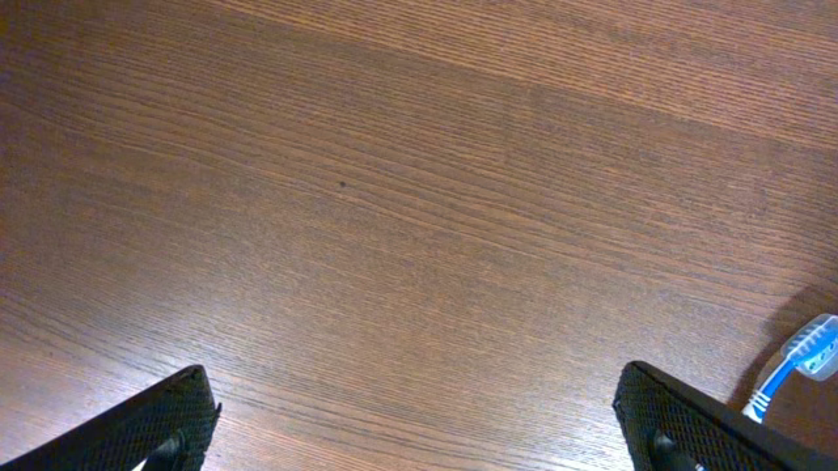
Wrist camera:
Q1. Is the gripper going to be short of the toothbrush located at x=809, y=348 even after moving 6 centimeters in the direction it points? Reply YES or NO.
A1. YES

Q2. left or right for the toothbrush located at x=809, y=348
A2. Right

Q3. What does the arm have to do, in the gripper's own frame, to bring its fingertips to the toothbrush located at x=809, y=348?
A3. 23.1 centimeters right, then 9.7 centimeters down, then 12.5 centimeters forward

